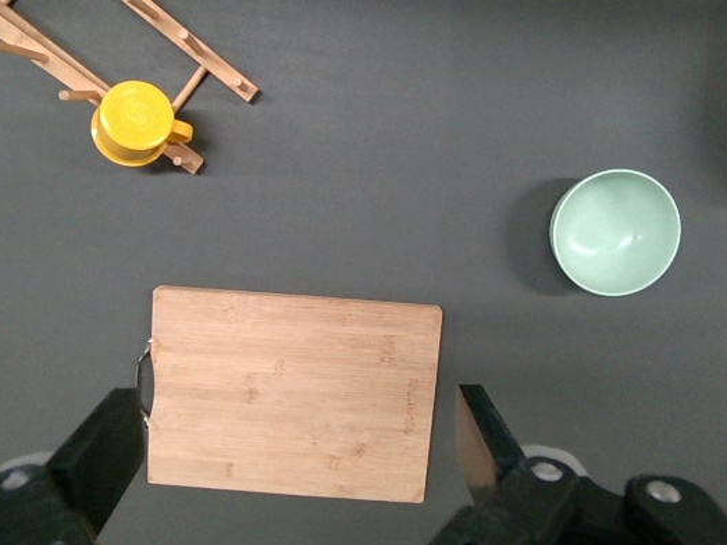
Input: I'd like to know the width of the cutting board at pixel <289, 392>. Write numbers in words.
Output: thirteen inches
